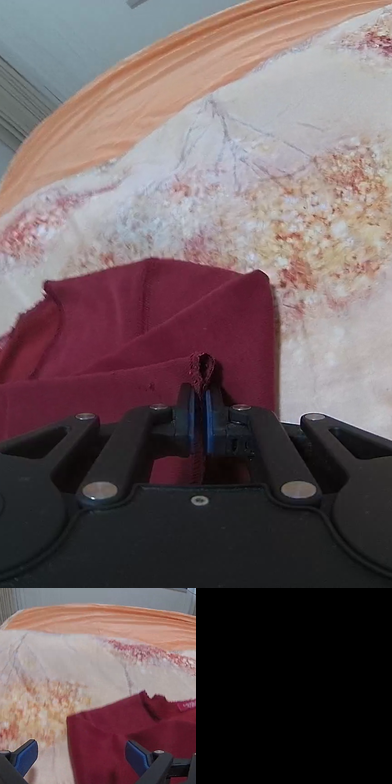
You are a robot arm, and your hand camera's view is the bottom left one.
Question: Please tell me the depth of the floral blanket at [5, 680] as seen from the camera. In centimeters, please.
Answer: 25.6

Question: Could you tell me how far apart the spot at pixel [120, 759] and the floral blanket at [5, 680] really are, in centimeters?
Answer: 19.7

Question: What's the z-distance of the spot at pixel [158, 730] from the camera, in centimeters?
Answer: 22.8

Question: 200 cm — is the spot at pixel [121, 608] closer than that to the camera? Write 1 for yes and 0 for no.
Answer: 1

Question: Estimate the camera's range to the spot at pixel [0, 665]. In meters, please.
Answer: 0.273

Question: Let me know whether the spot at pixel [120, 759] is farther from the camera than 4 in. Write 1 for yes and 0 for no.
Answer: 1

